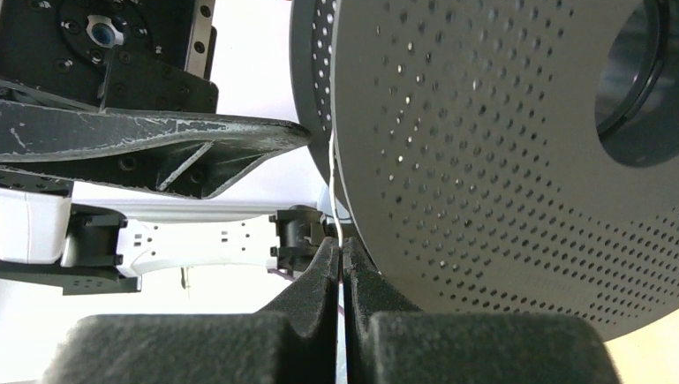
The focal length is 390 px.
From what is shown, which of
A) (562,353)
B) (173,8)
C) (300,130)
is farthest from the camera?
(173,8)

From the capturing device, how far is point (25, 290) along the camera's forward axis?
9.364 ft

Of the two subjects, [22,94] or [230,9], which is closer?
[22,94]

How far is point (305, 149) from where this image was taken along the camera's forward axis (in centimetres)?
80.8

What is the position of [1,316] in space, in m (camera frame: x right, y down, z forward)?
(-2.414, 0.889, 2.712)

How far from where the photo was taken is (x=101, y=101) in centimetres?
17.2

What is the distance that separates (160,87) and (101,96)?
2.5cm

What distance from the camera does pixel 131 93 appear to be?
0.559 feet

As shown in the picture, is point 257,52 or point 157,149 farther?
point 257,52

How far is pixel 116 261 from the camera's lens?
46.3 cm

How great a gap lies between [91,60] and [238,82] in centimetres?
52.9

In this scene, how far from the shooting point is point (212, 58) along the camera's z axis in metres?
0.21

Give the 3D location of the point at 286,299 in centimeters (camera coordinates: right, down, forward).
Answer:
(-1.2, 2.4, 8.6)

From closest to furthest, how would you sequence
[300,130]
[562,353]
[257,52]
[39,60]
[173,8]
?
[562,353]
[300,130]
[39,60]
[173,8]
[257,52]

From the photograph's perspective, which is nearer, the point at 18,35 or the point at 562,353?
the point at 562,353

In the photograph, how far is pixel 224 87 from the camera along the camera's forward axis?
679mm

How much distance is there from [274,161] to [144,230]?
36.4 cm

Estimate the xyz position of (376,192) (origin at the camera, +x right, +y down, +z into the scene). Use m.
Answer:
(0.010, 0.000, 0.106)

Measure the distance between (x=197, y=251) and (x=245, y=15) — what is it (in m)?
0.37

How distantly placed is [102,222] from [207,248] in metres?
0.13

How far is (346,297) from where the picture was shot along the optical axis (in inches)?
3.59

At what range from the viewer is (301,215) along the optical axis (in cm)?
52.9

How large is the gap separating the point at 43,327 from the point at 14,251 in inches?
120.17
